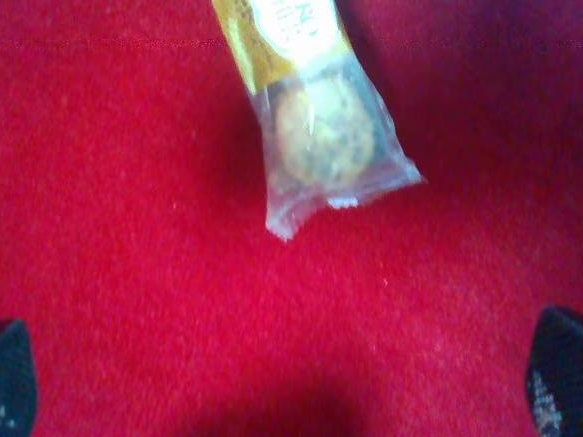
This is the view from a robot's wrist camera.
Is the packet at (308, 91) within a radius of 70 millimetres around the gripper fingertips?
no

